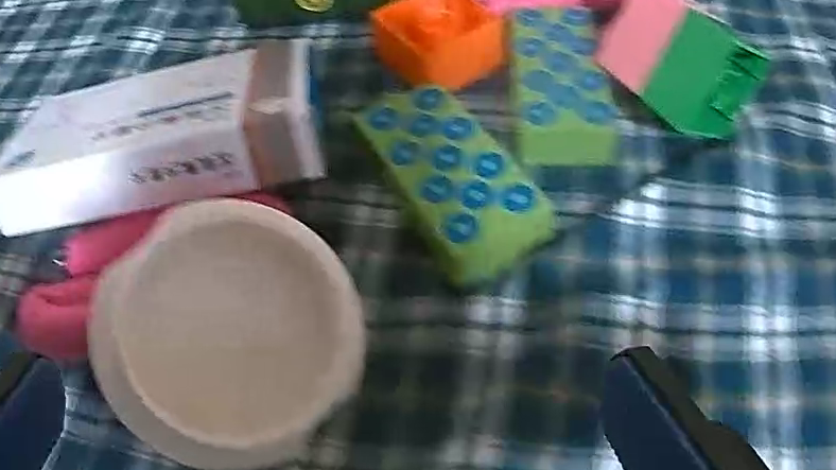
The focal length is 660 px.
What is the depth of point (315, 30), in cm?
25.1
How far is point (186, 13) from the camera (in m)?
0.277
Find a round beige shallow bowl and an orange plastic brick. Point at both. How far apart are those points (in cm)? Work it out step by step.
Round beige shallow bowl: at (228, 335), depth ≈ 14.0 cm
Orange plastic brick: at (435, 34), depth ≈ 20.5 cm
Gap across the image ≈ 9.7 cm
Depth gap = 20.5 - 14.0 = 6.5 cm
Distance = √(gap across the image² + depth gap²) = √(9.7² + 6.5²) = 11.7 cm
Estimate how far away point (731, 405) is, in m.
0.129
